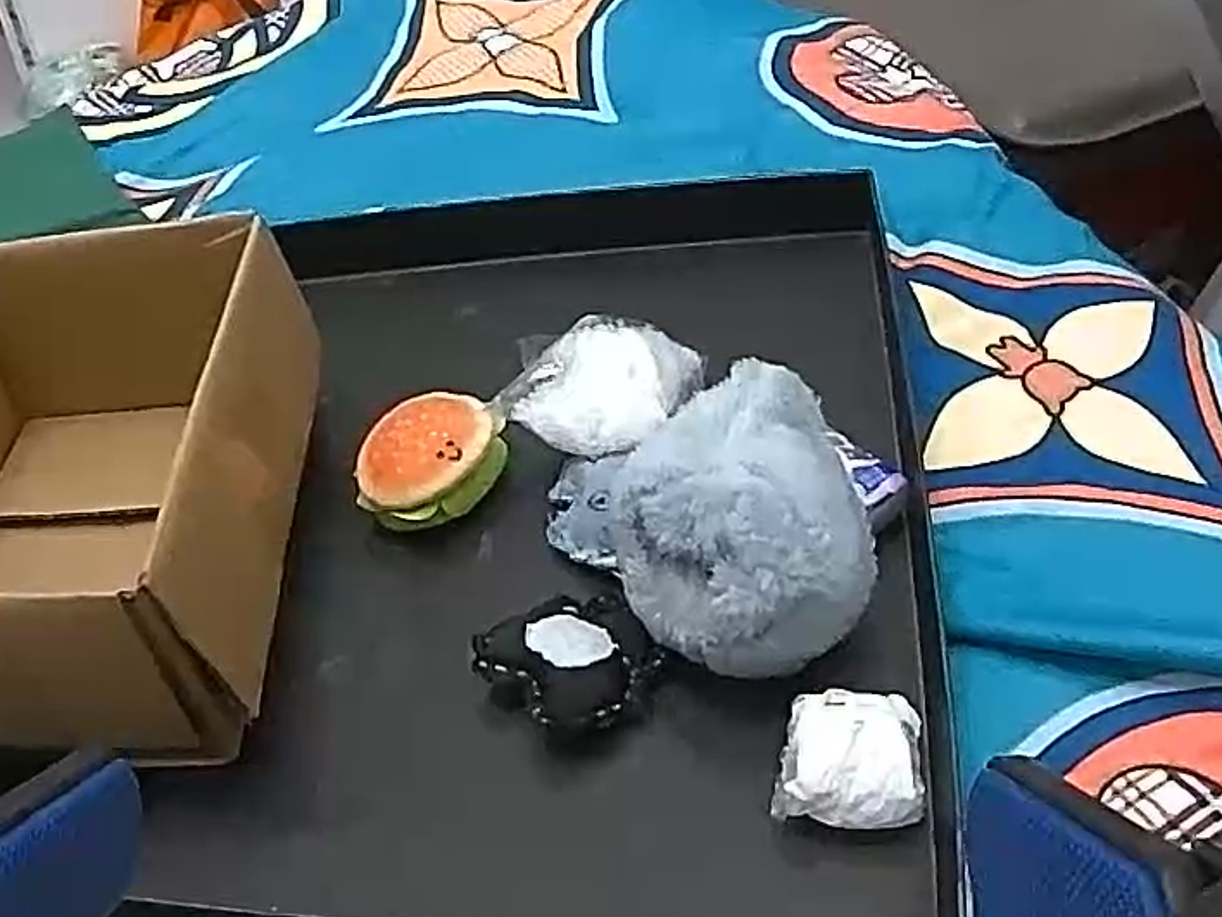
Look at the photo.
- Suppose I mirror this picture across its vertical axis. Would the box at x=38, y=537 then appear on the left or right?
- right
- If a report wrongly lists one of the box at x=38, y=537 or the fluffy toy at x=737, y=522 as the larger, which one does it list?
- the fluffy toy
